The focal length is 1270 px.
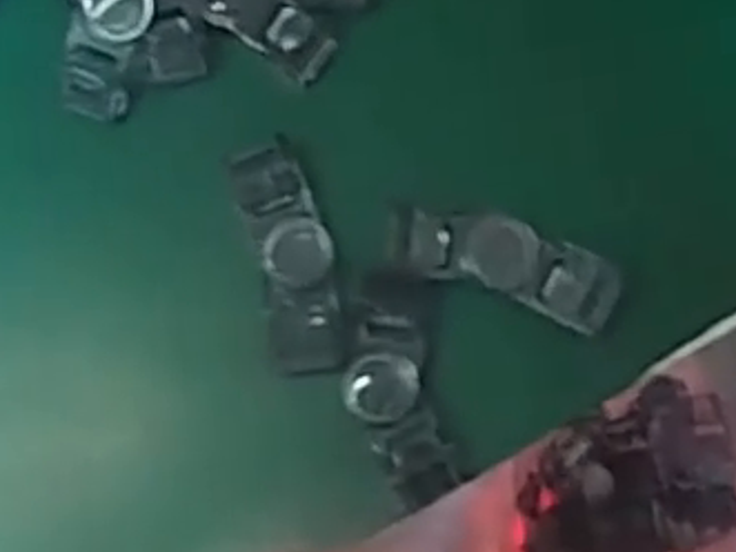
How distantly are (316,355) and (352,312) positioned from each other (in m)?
0.014

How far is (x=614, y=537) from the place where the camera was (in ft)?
1.922

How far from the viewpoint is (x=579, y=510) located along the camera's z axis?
0.583m

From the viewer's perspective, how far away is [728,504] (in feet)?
1.928

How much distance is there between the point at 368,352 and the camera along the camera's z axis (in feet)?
1.048

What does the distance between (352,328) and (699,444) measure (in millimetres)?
340

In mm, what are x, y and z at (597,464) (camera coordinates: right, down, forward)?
(104, 86, 588)

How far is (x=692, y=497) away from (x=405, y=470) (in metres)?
0.320

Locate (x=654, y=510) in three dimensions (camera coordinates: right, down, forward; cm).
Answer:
(12.9, 10.6, 58.6)

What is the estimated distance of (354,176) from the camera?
13.27 inches

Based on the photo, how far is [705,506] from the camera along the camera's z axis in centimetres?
59.0

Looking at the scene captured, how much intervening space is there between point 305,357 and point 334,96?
7.2 centimetres

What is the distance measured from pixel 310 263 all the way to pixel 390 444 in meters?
0.050

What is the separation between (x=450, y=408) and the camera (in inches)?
12.53

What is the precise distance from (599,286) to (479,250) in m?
0.031

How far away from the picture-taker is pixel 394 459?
1.025 ft

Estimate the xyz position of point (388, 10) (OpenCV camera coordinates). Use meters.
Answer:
(0.005, -0.072, 0.343)

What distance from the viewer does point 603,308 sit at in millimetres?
321
